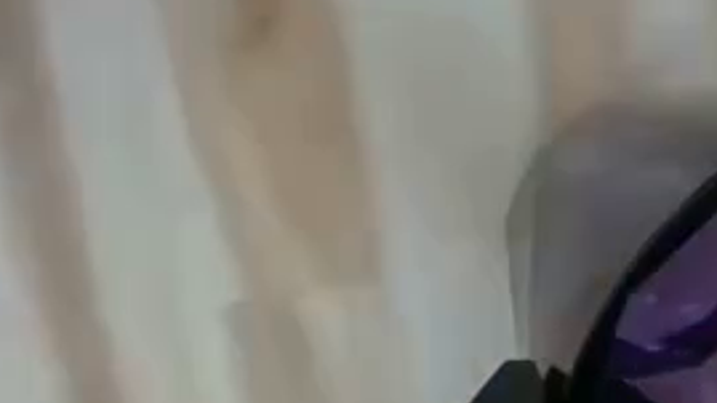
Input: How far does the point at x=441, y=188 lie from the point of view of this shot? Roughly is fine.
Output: 23 centimetres.
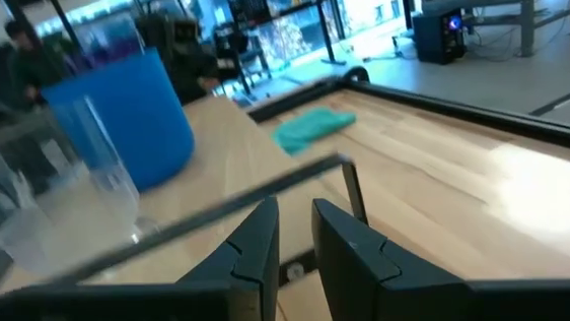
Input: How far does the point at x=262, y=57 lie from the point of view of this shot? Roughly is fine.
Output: 469 centimetres.
